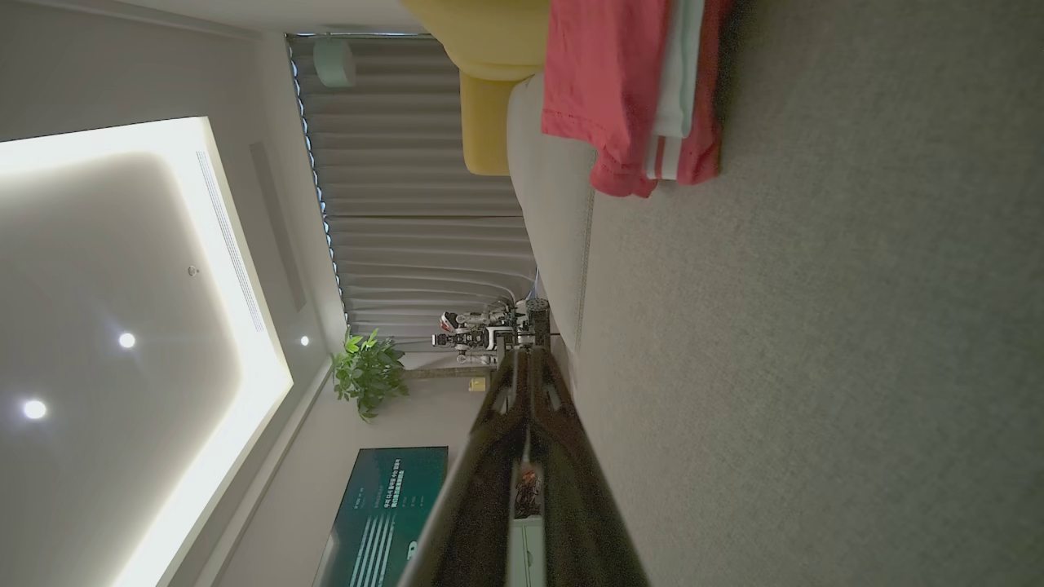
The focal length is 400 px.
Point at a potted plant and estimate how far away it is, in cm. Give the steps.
Position in the image: (368, 365)
Edge pixels: (365, 340), (374, 415)
Apparent size = sqrt((374 - 365)**2 + (415 - 340)**2) = 76 px
Physical size ~ 71.6 cm
Distance from the camera = focal length * physical size / apparent size = 400 * 71.6 / 76 = 376.8 cm
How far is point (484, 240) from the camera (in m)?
4.040
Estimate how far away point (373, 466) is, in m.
3.138
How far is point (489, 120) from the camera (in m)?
2.643
